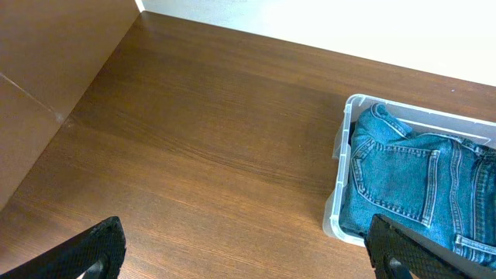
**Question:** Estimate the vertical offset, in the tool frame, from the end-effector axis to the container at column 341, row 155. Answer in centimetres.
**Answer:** The gripper should go 14.5 centimeters down.

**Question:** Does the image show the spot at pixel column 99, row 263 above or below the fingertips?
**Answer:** In the image, the spot at pixel column 99, row 263 is below the fingertips.

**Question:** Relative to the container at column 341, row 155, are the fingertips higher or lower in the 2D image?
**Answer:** The fingertips are lower in the 2D image.

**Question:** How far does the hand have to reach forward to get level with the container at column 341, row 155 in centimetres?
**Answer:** 31.3 centimeters more.

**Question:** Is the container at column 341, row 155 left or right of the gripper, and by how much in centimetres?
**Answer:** 16.1 centimeters right.

